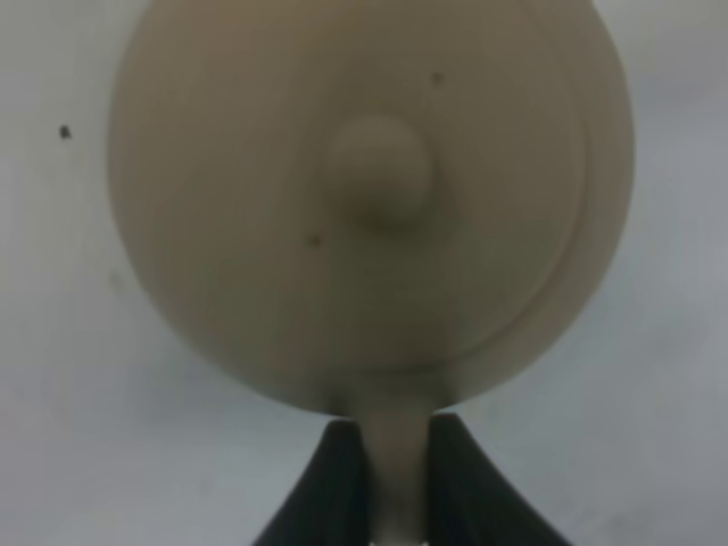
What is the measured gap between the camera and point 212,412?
0.20 m

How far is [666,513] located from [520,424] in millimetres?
64

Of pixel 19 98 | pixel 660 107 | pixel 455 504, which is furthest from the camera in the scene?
pixel 660 107

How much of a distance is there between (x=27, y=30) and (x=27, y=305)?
0.07 meters

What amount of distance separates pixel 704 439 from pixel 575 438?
0.159 feet

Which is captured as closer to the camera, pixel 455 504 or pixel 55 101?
pixel 455 504

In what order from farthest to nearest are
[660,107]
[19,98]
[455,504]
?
[660,107]
[19,98]
[455,504]

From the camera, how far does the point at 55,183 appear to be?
0.587 ft

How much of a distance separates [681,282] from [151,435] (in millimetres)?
171

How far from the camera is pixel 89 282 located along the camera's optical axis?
18.3cm

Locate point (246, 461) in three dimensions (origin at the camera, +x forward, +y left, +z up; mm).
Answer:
(199, 33, -53)

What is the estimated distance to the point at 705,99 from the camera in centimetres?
22.0

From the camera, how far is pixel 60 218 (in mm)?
180

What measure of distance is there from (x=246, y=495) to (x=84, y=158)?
0.340 feet

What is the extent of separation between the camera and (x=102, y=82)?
17.7 cm

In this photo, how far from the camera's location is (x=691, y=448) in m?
0.23

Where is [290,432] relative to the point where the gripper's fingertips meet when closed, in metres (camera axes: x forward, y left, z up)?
(0.081, 0.025, -0.015)

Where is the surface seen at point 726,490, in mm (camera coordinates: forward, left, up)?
(238, -125, -74)

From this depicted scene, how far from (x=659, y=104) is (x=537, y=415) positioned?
105mm

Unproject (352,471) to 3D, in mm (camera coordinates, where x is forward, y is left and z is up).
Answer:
(97, 1, -27)

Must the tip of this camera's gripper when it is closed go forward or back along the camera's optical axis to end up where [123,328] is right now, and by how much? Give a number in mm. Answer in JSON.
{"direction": "forward", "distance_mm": 67}

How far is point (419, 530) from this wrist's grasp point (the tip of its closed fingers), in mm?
15

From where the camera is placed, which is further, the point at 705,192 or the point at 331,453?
the point at 705,192

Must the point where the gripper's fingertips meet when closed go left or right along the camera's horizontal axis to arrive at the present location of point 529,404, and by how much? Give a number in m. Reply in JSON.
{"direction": "right", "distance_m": 0.048}

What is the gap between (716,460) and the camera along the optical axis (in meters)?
0.23

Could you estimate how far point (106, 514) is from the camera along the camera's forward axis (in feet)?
0.63
